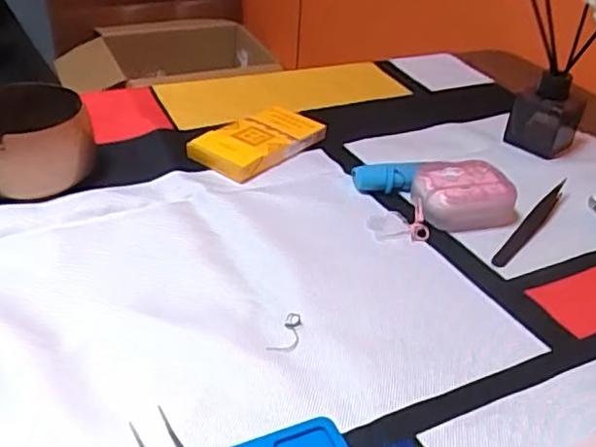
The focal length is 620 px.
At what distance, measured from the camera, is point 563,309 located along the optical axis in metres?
0.353

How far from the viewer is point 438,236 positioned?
0.409 meters

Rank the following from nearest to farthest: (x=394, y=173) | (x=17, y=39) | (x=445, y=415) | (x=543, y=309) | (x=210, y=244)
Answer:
1. (x=445, y=415)
2. (x=543, y=309)
3. (x=210, y=244)
4. (x=394, y=173)
5. (x=17, y=39)

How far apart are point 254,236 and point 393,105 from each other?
25.7cm

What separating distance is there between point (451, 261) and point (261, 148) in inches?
6.68

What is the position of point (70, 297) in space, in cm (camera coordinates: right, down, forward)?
(-12.4, 4.1, 34.0)

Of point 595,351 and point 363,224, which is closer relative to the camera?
point 595,351

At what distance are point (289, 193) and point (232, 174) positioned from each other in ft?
0.154

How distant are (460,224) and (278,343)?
0.163 m

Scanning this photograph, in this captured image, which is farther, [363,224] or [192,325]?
[363,224]

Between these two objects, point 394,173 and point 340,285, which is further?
point 394,173

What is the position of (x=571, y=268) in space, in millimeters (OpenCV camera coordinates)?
(171, 28, 390)

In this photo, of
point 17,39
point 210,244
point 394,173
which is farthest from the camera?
point 17,39

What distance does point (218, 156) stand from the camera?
1.515 feet

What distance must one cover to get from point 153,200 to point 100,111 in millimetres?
156

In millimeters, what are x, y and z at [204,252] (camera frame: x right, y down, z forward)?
(-57, 18, 383)

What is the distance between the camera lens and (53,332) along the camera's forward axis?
12.38 inches

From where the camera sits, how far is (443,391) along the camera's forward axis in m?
0.304

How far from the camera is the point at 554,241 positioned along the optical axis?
40.7cm

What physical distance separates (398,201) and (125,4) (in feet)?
3.691

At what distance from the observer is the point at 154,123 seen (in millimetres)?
527

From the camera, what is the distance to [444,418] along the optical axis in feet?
0.944

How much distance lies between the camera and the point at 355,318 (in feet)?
1.115
